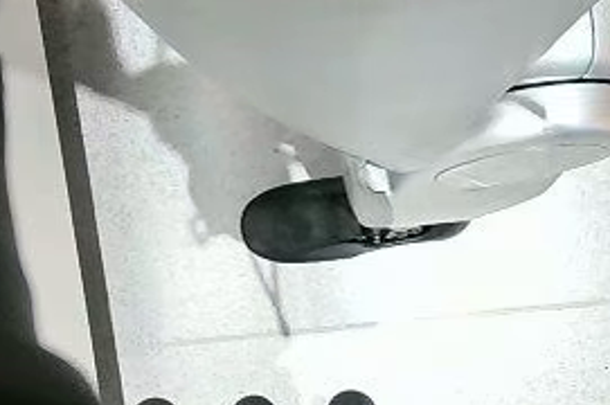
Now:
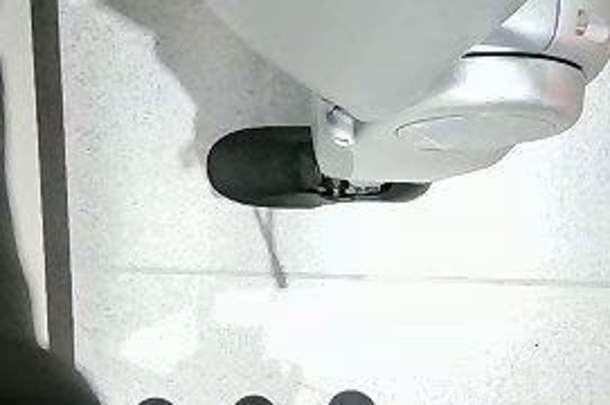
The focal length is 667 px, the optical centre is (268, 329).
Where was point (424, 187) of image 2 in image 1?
[463, 225]
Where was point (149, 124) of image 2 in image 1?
[178, 197]
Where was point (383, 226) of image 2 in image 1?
[427, 266]
